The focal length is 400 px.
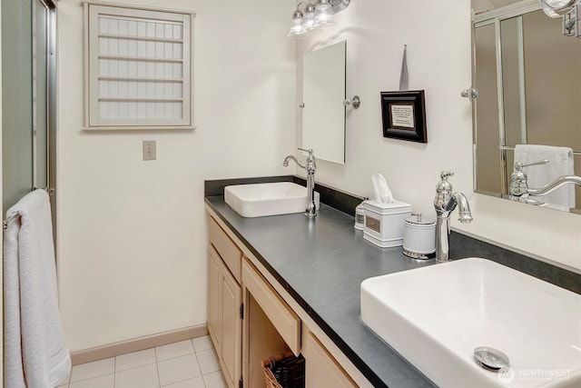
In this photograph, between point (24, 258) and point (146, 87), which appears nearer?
point (24, 258)

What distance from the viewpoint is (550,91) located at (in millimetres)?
1044

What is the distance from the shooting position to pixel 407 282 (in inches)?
41.9

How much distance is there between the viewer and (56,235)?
2.08m

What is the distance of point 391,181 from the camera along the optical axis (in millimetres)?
1708

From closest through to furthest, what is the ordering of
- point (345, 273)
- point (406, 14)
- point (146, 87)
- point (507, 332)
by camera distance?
point (507, 332) → point (345, 273) → point (406, 14) → point (146, 87)

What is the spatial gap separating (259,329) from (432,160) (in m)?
0.99

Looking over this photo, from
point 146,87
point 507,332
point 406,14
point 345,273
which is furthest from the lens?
point 146,87

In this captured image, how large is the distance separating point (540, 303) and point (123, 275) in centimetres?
205

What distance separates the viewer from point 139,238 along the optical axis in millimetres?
2301

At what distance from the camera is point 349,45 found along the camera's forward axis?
196 cm

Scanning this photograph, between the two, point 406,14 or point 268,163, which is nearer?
point 406,14

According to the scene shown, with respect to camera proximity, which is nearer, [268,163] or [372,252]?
[372,252]

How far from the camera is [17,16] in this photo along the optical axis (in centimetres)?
128

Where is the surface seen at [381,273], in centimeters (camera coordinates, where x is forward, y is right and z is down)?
(123, 28, 24)

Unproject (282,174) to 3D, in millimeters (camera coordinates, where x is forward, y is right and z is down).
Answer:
(2596, -50, -123)

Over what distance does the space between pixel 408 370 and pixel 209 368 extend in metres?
1.69

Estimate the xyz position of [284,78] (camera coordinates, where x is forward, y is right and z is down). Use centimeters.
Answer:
(252, -4, -72)

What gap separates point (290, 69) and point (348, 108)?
707 mm

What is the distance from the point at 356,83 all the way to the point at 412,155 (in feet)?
1.74

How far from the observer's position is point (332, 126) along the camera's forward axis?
2105 mm

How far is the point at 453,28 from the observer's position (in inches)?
52.8

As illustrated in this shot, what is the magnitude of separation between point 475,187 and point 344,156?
83 centimetres
